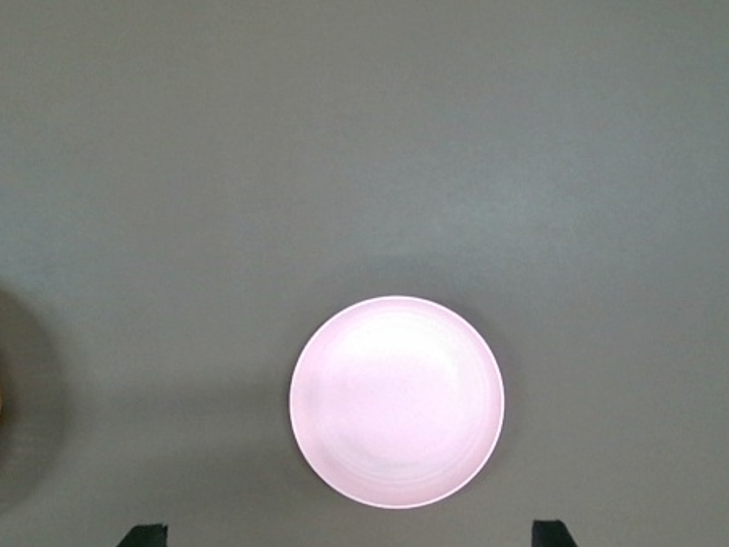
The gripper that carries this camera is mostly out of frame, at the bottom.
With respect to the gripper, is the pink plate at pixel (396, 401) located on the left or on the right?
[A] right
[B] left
A
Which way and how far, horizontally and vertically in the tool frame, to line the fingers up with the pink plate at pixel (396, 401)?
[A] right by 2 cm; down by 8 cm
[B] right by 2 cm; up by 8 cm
A
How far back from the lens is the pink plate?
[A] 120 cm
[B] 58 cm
B
